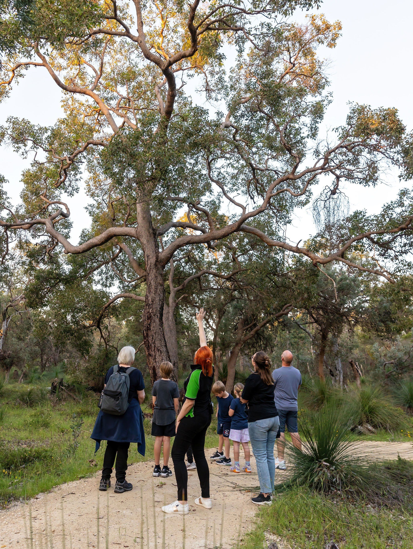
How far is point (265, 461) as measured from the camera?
14.6 feet

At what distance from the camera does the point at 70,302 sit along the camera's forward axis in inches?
588

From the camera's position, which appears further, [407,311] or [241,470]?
[407,311]

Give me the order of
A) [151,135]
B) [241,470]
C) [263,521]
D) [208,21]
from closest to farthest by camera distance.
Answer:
[263,521] → [241,470] → [151,135] → [208,21]

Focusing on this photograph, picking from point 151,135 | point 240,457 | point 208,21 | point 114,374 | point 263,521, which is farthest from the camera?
point 208,21

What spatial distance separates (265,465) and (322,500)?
67 cm

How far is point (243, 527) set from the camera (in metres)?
3.82

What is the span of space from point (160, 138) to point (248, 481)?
767 cm

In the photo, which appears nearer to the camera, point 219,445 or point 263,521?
point 263,521

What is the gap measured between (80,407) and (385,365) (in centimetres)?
1563

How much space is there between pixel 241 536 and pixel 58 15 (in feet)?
37.7

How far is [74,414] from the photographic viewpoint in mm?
7477

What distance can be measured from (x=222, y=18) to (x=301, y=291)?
804cm

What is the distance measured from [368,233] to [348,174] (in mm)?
2236

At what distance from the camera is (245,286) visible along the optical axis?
46.9 feet

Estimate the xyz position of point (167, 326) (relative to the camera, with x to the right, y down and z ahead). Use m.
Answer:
(-1.34, 1.79, 13.83)

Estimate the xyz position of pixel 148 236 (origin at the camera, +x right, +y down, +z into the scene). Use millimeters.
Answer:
(-1725, -1129, 11984)

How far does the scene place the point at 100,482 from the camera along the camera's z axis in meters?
4.89

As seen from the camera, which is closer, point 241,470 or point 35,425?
point 241,470

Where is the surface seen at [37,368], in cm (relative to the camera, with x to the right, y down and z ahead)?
(-1095, 609, 2594)

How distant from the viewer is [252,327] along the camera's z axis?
19.2 meters

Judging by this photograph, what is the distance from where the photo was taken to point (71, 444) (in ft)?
23.5

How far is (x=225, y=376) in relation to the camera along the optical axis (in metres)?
21.6
